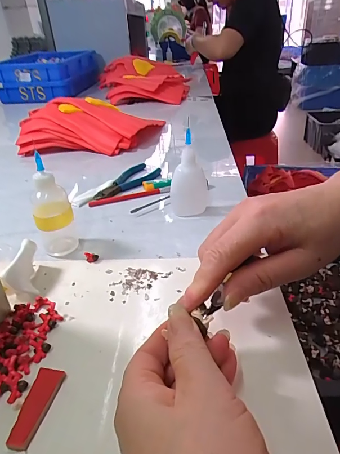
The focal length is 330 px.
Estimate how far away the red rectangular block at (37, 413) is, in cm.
21.0
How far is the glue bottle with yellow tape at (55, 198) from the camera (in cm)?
34.6
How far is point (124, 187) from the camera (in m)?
0.48
